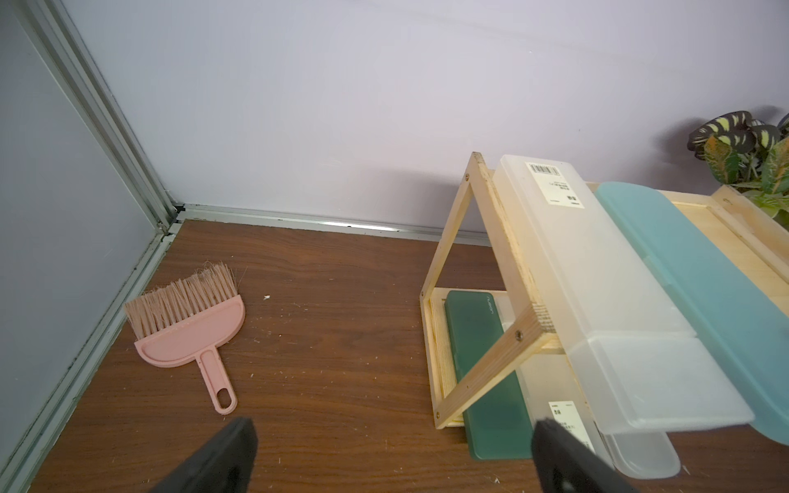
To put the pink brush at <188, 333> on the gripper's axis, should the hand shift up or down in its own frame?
down
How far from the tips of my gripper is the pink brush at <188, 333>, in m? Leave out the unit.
0.36
